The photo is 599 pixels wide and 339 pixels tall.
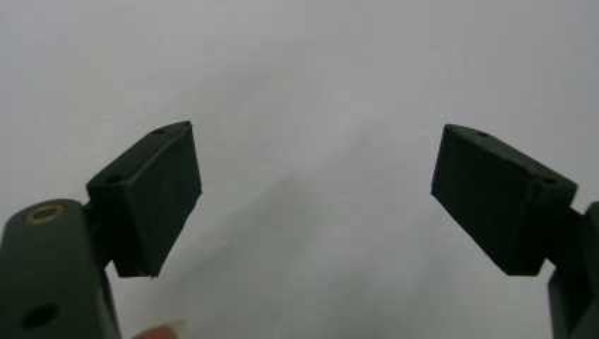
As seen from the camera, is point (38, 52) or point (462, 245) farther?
point (38, 52)

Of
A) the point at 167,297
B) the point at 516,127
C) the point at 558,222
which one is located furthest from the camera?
the point at 516,127

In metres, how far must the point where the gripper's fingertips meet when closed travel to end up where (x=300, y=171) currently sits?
0.036

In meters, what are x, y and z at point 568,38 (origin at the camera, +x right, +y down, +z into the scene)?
(0.157, -0.077, 0.178)

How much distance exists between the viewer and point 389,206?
13.9 centimetres

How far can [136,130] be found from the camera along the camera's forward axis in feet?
0.477

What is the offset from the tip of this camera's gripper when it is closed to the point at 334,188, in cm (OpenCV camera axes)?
(1.1, 1.3, 3.3)

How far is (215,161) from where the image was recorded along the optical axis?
14.2cm

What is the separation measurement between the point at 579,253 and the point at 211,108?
144mm

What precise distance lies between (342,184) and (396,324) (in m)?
0.061

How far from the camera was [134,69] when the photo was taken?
158 mm

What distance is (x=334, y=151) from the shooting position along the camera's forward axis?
14.7cm

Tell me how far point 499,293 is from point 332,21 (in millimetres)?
159

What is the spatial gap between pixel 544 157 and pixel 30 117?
0.823 feet

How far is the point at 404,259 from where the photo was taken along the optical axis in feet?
0.431

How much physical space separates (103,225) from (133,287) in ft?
0.221

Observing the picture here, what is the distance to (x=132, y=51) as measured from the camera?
16.2 centimetres

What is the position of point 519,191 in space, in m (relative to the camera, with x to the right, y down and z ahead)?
(0.051, 0.005, 0.071)

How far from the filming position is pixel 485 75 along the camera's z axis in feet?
0.548

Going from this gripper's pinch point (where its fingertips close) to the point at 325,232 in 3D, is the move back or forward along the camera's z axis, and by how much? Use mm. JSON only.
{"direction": "forward", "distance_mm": 26}

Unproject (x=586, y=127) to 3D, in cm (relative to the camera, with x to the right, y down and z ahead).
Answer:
(14.9, -2.2, 15.8)

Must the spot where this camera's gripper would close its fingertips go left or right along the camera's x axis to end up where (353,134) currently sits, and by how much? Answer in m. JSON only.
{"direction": "right", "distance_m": 0.022}

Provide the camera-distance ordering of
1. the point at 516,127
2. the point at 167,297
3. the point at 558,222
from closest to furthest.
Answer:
the point at 558,222 → the point at 167,297 → the point at 516,127

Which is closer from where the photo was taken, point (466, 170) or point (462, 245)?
point (466, 170)

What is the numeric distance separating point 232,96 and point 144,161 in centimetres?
8.9

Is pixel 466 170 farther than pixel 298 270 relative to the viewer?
No

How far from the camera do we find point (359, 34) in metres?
0.173
